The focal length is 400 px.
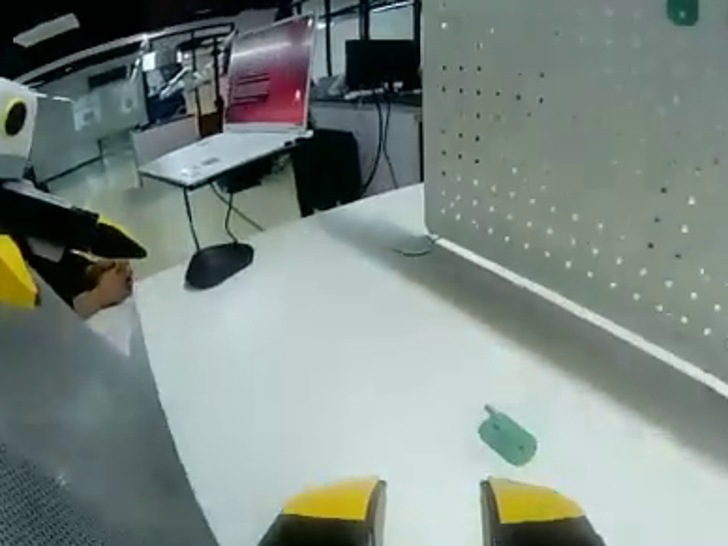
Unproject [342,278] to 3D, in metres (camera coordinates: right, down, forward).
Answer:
(-0.025, 0.007, 0.468)

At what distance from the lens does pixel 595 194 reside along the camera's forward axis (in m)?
0.303

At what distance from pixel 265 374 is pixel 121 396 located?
15.5cm

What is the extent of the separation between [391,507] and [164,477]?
0.172 m

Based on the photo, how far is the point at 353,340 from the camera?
1.206 feet

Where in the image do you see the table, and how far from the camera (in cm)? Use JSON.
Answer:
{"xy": [346, 359], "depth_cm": 34.5}

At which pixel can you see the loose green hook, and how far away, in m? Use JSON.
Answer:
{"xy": [507, 438], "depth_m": 0.240}

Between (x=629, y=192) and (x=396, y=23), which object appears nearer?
(x=629, y=192)

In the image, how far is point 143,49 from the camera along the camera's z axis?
4.823 m

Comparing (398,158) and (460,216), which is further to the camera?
(398,158)

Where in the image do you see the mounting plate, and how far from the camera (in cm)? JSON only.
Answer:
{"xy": [704, 154], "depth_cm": 20.3}

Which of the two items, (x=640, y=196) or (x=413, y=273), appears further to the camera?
(x=413, y=273)

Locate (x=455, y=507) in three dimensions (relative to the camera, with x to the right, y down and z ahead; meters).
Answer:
(0.052, 0.146, 0.211)

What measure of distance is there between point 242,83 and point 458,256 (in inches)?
26.65

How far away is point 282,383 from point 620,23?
41.1 cm

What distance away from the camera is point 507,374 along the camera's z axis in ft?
1.005

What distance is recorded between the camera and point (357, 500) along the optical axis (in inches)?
3.37

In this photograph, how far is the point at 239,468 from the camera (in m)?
0.252

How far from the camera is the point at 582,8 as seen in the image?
0.241 meters

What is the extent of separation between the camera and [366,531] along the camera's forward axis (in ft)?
0.234
